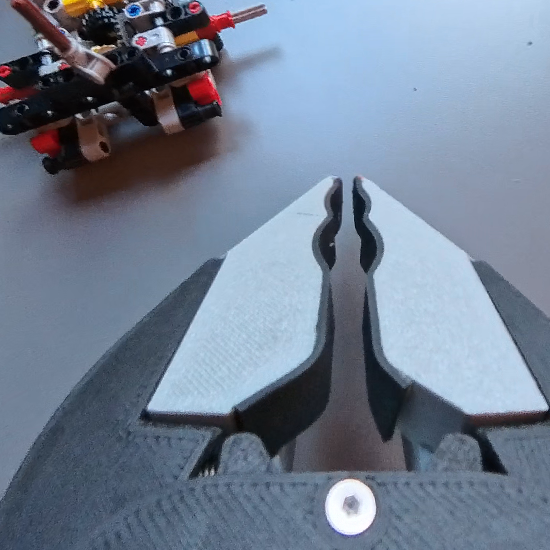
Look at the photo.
Looking at pixel [506, 198] and pixel [433, 313], the camera sits closer to pixel [433, 313].
The camera is separated from pixel [1, 360] by 18.9 centimetres.
The range from the camera to pixel [320, 244] is 10.2 centimetres.
From the lens, pixel [124, 307] is about 18.1 centimetres away.
Pixel [209, 117] has a depth from the camera of 17.1 centimetres.
Along the camera's viewing axis, pixel [294, 66] is 18.0 centimetres out.
